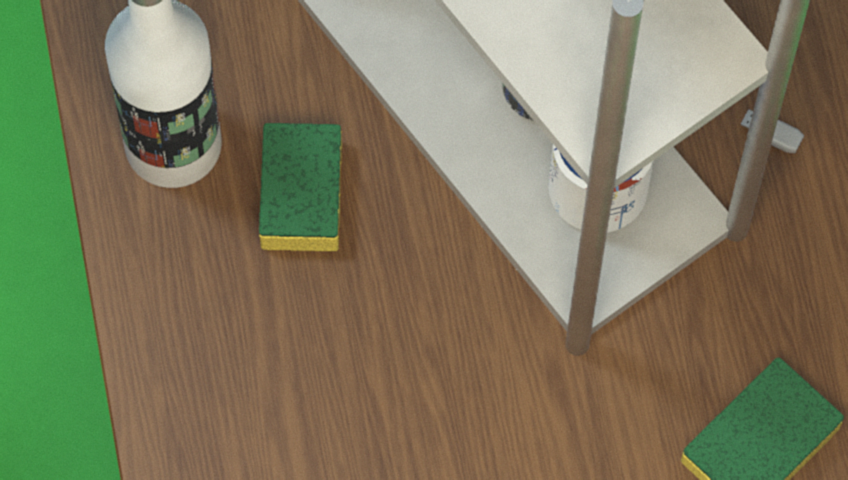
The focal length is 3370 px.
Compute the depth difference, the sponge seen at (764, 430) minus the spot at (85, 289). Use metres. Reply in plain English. That's about -0.96 m.
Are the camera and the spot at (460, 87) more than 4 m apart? nope
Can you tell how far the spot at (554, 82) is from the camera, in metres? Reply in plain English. Roughly 2.31 m from the viewpoint.
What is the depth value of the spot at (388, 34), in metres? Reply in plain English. The spot at (388, 34) sits about 2.66 m away.
